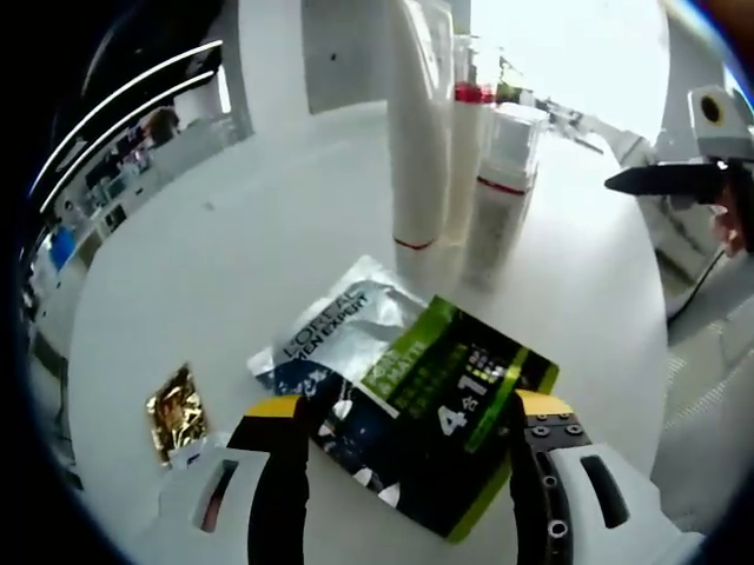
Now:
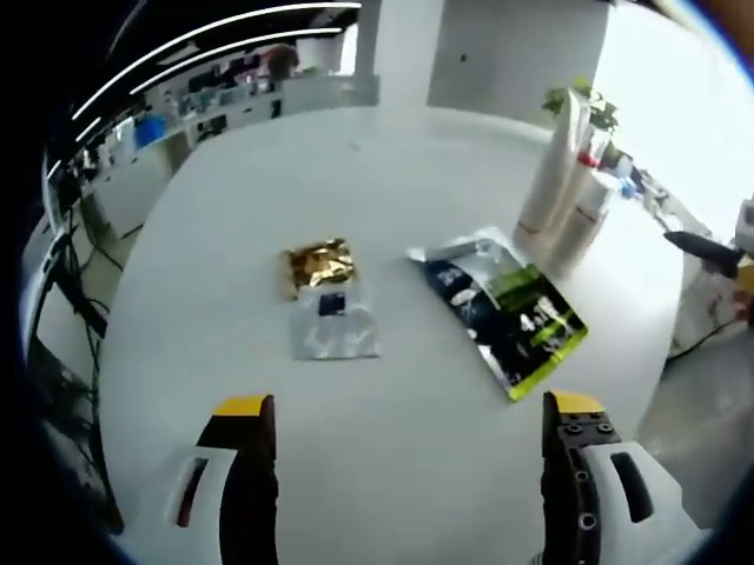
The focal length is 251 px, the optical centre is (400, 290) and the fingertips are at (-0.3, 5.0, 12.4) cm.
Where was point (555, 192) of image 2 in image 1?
[436, 165]
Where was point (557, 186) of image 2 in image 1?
[436, 154]
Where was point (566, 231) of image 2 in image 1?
[476, 220]
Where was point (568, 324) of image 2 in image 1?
[523, 376]
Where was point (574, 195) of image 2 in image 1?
[472, 161]
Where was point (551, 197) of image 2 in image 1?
[433, 176]
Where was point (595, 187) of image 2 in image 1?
[505, 132]
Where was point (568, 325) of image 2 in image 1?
[523, 378]
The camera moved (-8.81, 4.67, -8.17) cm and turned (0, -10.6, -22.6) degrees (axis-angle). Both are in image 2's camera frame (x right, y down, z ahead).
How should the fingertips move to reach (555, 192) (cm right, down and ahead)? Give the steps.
Same point in image 1: (436, 165)
Lens distortion: too large to triangulate
Depth ≈ 19.2 cm
Right of the camera ≈ 14.7 cm
Down from the camera ≈ -9.3 cm
Offset = (right, down, depth) − fingertips = (14.7, -9.3, 19.2) − (-0.3, 5.0, 12.4) = (15.0, -14.3, 6.8) cm
Is that point where the fingertips would close? no
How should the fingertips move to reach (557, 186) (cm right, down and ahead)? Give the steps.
Same point in image 1: (436, 154)
Lens distortion: too large to triangulate
Depth ≈ 18.7 cm
Right of the camera ≈ 14.8 cm
Down from the camera ≈ -9.8 cm
Offset = (right, down, depth) − fingertips = (14.8, -9.8, 18.7) − (-0.3, 5.0, 12.4) = (15.1, -14.8, 6.3) cm
Is that point where the fingertips would close? no
